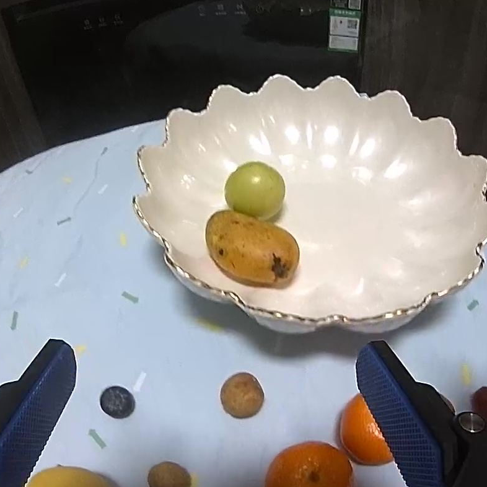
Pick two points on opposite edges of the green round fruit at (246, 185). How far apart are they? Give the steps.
True size ≈ 4.7 cm
Edge pixels: (226, 179), (284, 198)
Apparent size = √((284 - 226)² + (198 - 179)²) = 61 px
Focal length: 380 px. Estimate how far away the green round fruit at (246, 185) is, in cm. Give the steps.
Depth = focal length × true size / apparent size = 380 × 4.7 / 61 = 29.3 cm
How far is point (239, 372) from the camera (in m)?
0.221
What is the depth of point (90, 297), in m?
0.284
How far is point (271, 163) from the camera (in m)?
0.362
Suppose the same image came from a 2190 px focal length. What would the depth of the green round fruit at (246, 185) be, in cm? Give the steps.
Depth = focal length × true size / apparent size = 2190 × 4.7 / 61 = 168.7 cm
